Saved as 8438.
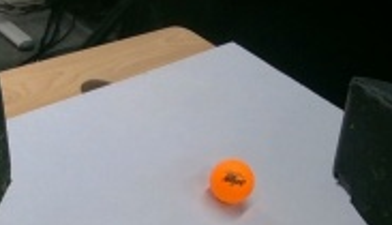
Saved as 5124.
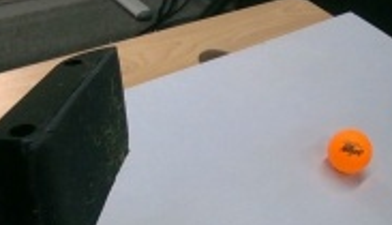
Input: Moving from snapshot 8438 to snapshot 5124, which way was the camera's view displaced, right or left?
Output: left
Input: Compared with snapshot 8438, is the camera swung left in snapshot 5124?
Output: yes
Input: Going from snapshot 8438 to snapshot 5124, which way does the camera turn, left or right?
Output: left
